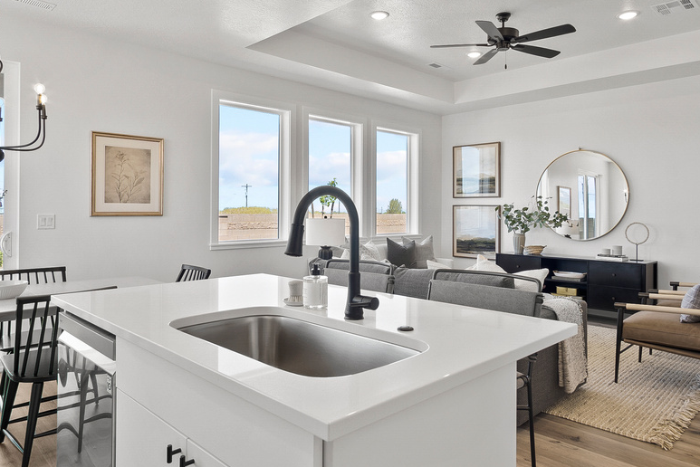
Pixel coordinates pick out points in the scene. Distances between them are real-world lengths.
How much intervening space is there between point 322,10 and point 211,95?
5.64 ft

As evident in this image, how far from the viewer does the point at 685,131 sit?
517cm

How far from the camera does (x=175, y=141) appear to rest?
453 centimetres

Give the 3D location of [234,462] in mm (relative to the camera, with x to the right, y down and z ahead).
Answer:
(-229, 457, 1027)

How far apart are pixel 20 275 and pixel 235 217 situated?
196 centimetres

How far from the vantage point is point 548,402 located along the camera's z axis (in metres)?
3.02

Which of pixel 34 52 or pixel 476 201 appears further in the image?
pixel 476 201

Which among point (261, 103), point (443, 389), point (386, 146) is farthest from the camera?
point (386, 146)

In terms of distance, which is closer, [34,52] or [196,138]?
[34,52]

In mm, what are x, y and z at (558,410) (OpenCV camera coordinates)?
(1257, 1064, 3058)

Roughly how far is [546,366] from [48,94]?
3.97 meters

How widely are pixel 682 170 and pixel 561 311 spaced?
136 inches

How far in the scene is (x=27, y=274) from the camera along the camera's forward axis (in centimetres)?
360

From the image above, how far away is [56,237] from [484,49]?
4.30 meters

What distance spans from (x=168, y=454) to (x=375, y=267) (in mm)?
2108

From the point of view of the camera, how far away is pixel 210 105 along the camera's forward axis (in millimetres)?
4750

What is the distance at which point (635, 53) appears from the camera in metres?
4.92

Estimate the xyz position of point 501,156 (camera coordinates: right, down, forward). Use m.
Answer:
(2.02, -1.04, 6.66)

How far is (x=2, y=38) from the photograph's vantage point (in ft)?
11.8

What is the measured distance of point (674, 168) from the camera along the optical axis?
5271 mm

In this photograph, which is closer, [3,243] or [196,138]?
[3,243]

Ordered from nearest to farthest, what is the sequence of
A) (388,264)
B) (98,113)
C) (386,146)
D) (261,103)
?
(388,264)
(98,113)
(261,103)
(386,146)

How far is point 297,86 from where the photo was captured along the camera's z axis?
5443 millimetres
